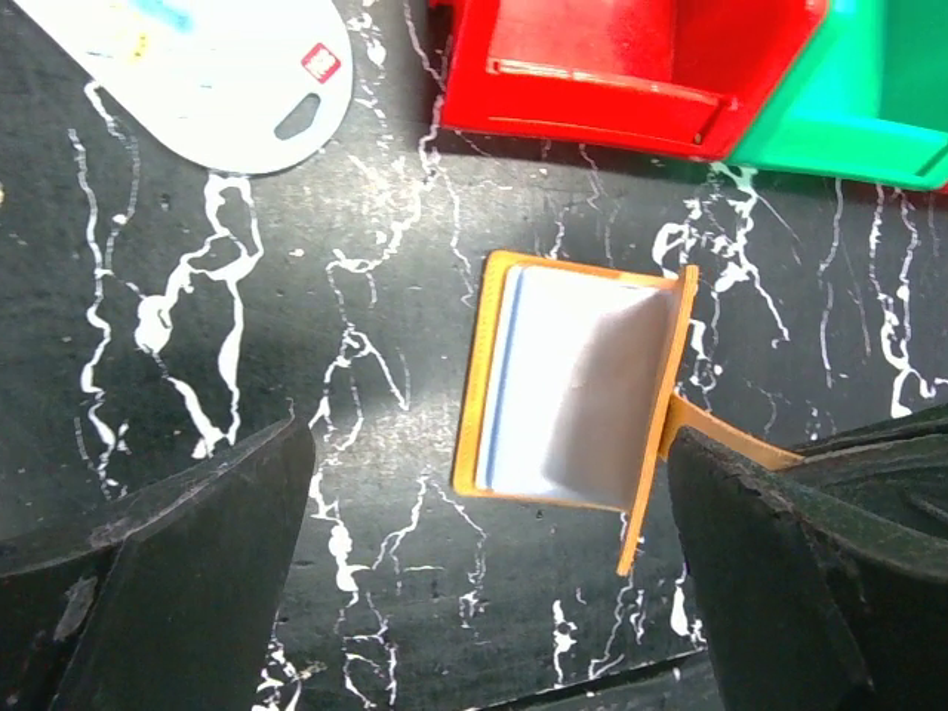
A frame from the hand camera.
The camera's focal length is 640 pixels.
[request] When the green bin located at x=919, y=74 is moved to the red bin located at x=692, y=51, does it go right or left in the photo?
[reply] left
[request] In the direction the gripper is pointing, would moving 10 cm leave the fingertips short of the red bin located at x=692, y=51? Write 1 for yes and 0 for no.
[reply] 1
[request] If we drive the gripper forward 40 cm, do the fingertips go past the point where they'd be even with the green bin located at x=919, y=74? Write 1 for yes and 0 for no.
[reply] 1
